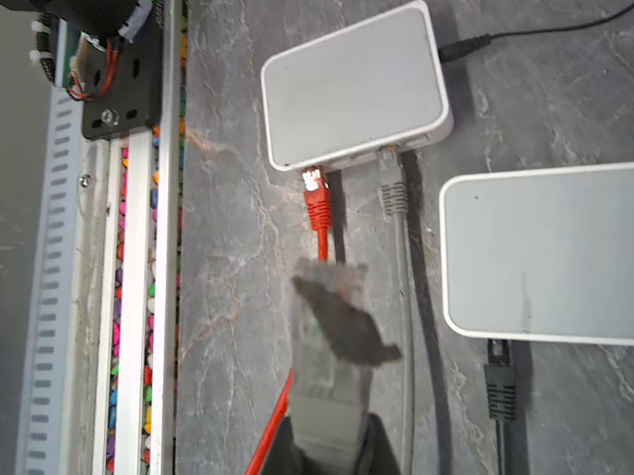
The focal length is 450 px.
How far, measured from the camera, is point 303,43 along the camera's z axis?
11.09 inches

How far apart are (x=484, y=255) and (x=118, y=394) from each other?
0.841 feet

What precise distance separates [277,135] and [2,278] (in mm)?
275

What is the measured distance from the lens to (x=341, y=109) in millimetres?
241

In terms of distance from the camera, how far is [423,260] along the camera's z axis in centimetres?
23.8

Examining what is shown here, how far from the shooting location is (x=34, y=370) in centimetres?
34.8

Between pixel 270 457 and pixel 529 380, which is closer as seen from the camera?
pixel 270 457

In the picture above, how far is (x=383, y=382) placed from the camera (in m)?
0.24

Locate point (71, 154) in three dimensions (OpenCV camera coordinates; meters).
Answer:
(-0.197, -0.064, 0.358)

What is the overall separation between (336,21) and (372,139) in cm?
9.1

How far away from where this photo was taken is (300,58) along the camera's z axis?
25.5cm

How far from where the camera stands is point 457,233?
0.692 feet

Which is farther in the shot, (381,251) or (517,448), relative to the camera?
(381,251)

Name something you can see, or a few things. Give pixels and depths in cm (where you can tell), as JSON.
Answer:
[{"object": "grey network plug", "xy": [318, 355]}, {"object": "black plug", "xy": [499, 377], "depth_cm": 20.6}]

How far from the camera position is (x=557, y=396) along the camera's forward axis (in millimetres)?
209

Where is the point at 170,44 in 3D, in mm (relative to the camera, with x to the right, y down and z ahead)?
(-110, -137, 325)

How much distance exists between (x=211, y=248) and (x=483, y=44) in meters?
0.20

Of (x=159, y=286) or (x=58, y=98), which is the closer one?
(x=159, y=286)
